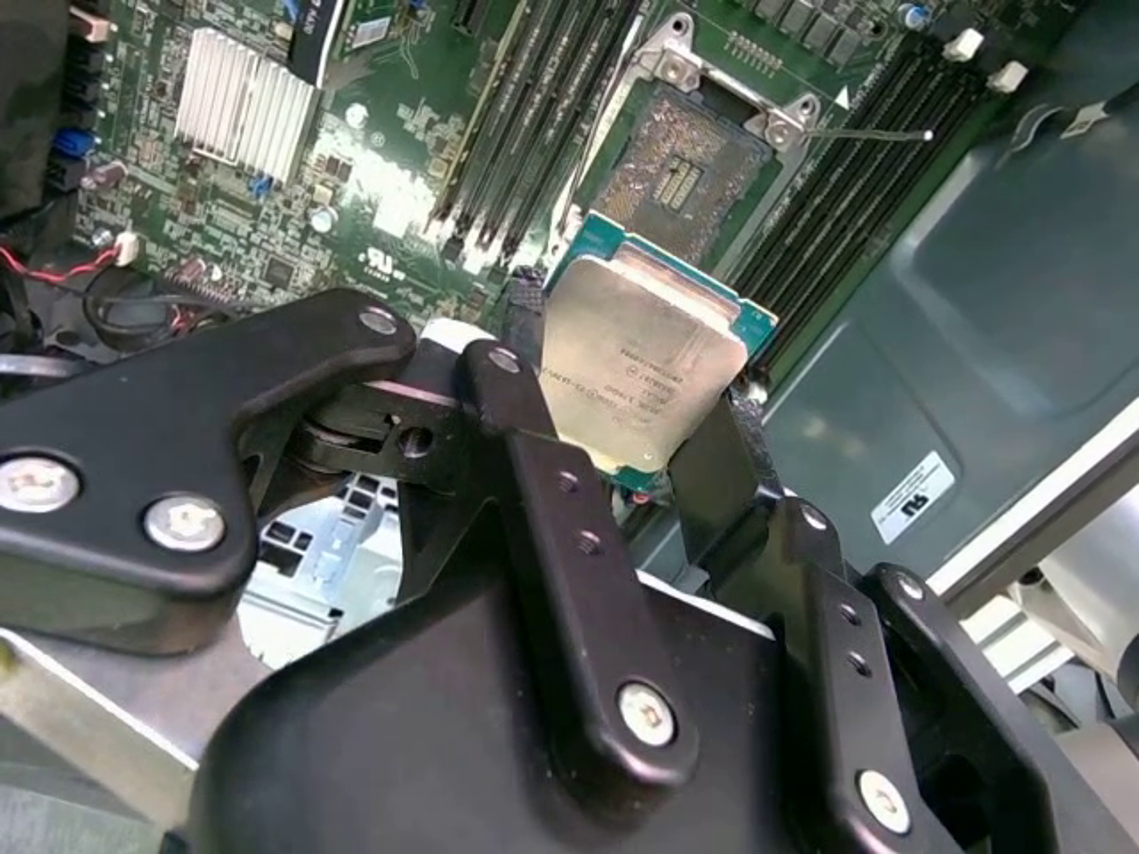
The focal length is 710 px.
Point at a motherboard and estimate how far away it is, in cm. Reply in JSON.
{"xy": [417, 152], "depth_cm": 27.5}
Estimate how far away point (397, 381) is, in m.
0.102
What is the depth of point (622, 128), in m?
0.266
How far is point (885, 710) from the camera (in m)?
0.079
